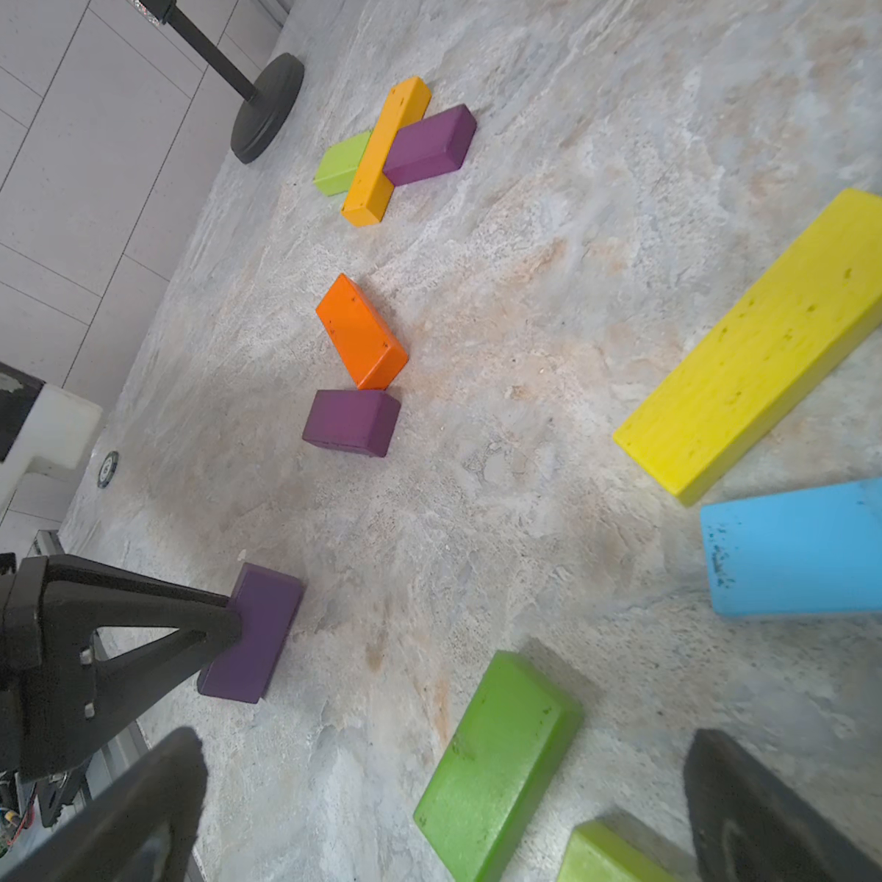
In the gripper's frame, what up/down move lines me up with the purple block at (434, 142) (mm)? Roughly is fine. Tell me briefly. It's 117 mm up.
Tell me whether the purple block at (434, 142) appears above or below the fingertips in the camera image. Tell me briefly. The purple block at (434, 142) appears above the fingertips in the camera image.
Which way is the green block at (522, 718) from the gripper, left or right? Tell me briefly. Hmm, right.
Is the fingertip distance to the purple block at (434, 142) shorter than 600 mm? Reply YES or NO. YES
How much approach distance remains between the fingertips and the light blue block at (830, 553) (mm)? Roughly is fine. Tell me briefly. About 36 mm along the axis.
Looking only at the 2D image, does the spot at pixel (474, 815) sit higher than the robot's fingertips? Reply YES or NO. NO.
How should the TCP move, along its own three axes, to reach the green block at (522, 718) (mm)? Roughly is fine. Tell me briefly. You'd move 24 mm right, 47 mm down and 44 mm forward.
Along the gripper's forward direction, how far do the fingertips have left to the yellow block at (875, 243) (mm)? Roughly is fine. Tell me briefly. Around 81 mm to go.
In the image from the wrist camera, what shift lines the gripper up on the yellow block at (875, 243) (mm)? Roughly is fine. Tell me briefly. Adjust 114 mm right and 79 mm up.
